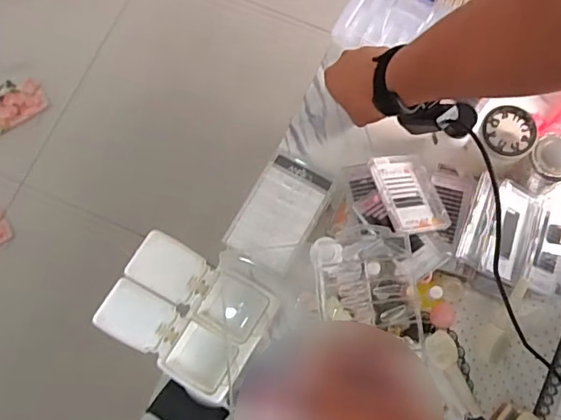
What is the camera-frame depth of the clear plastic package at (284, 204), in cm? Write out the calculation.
Opposite edges: (310, 165), (253, 259)
True span across the line of sight ≈ 13.4 cm
Apparent span = sqrt((310 - 253)^2 + (259 - 165)^2) = 110 px
Focal length ≈ 500 px
Distance = focal length * true span / apparent span = 500 * 13.4 / 110 = 60.9 cm
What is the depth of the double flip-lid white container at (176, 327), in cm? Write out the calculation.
Opposite edges: (116, 282), (252, 354)
True span across the line of sight ≈ 18.6 cm
Apparent span = sqrt((252 - 116)^2 + (354 - 282)^2) = 154 px
Distance = focal length * true span / apparent span = 500 * 18.6 / 154 = 60.4 cm
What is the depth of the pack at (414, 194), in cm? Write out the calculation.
Opposite edges: (392, 156), (425, 232)
True span across the line of sight ≈ 9.9 cm
Apparent span = sqrt((425 - 392)^2 + (232 - 156)^2) = 83 px
Distance = focal length * true span / apparent span = 500 * 9.9 / 83 = 59.6 cm
